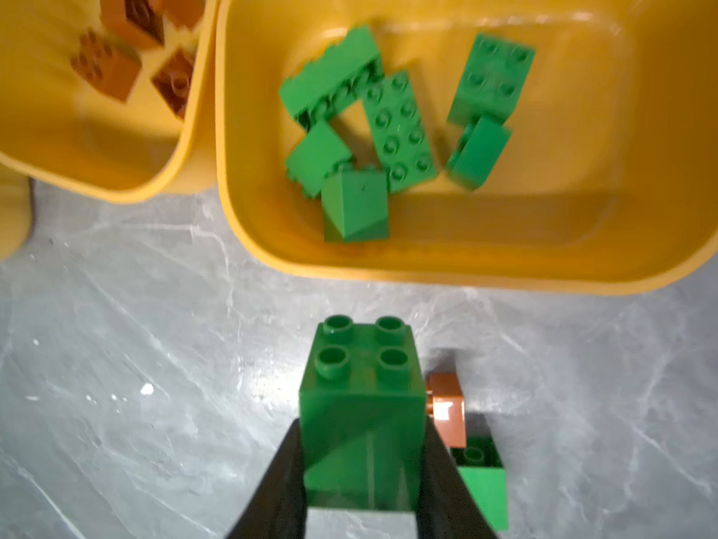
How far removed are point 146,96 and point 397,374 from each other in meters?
0.274

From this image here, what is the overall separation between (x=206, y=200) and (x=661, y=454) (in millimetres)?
361

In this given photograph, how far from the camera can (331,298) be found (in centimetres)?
22.7

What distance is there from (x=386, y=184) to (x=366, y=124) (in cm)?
4.8

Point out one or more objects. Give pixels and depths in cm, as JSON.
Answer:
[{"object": "green four-stud brick", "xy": [362, 387], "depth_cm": 7.5}]

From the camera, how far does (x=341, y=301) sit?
22.6 cm

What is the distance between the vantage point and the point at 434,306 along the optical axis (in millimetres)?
216

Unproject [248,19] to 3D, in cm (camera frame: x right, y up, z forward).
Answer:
(-6.0, 12.6, 15.7)

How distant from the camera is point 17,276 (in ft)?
0.882

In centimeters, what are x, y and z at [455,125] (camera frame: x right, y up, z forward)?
(6.3, 8.8, 19.5)

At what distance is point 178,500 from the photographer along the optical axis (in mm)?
269

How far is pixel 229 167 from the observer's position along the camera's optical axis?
159 mm

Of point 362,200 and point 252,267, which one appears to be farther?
point 252,267

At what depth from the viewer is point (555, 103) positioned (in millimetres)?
186

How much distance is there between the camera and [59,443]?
0.927 ft

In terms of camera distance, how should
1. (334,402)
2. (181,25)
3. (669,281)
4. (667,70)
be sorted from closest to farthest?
1. (334,402)
2. (669,281)
3. (667,70)
4. (181,25)

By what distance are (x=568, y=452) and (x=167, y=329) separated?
316mm

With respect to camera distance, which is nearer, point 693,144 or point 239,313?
point 693,144
